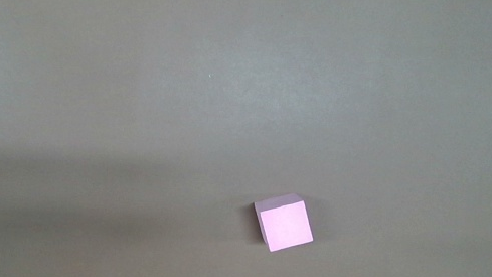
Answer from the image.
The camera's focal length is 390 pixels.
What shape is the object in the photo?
It is shaped like a cube.
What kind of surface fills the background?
A plain, grayish surface
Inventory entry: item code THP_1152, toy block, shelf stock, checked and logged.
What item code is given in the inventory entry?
The item code is THP_1152.
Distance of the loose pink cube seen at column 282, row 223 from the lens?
534 mm
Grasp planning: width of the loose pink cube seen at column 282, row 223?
67 mm
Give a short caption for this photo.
Pink block on a plain gray surface
